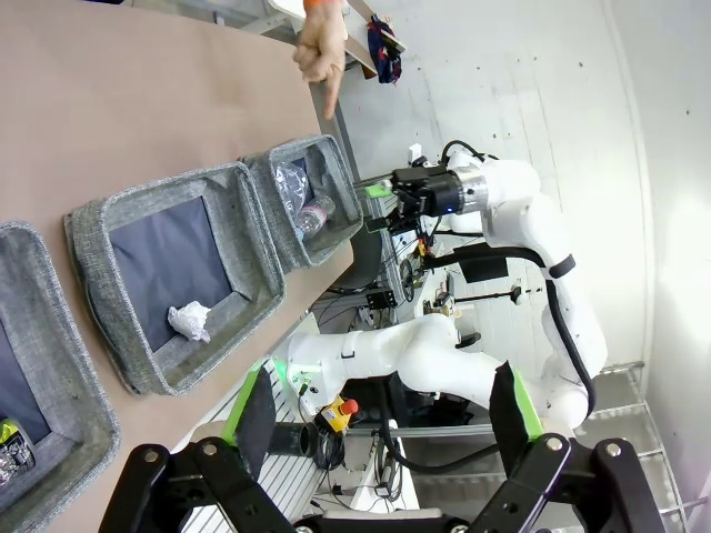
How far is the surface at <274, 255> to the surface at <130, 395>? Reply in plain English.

Looks like 1.0ft.

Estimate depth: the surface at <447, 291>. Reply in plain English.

8.8ft or so.

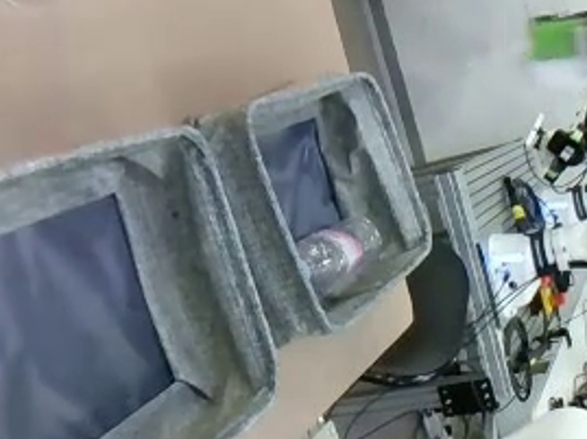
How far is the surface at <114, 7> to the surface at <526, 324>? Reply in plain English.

Looks like 5.9ft.

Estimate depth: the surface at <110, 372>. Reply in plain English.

1.8ft or so.

